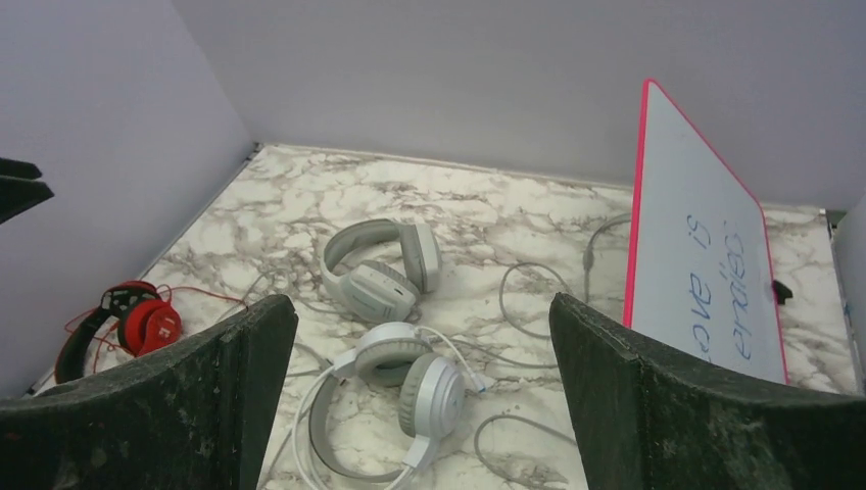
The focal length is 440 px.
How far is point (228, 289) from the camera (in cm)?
78.6
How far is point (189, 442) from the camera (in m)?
0.09
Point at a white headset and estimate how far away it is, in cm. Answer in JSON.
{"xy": [392, 359], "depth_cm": 54.8}
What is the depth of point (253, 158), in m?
1.04
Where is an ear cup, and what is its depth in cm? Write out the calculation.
Location: (410, 388)
Edge pixels: (403, 430), (425, 354)
Span in the image = √((425 − 403)² + (430 − 354)²) = 79 px
Real span ≈ 8.9 cm
Depth = focal length × real span / span in the image = 440 × 8.9 / 79 = 49.6 cm
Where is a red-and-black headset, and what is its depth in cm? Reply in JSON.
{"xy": [148, 319], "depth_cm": 67.2}
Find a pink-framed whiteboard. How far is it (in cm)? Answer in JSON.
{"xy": [702, 306], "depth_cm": 43.5}
